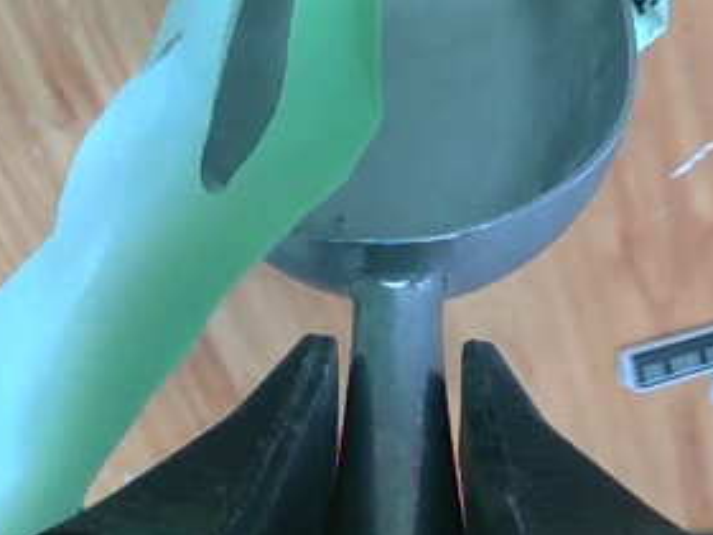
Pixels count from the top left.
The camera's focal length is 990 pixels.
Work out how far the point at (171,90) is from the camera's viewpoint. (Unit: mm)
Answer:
Approximately 156 mm.
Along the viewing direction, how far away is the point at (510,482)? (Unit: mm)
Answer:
91 mm, roughly.
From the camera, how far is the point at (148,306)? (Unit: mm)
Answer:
The camera is 150 mm from the point at (148,306).
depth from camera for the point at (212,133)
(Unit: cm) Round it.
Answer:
Depth: 15 cm.
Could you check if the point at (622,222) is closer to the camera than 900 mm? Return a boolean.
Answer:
true
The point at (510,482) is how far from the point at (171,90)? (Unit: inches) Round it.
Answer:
Somewhere around 4 in.
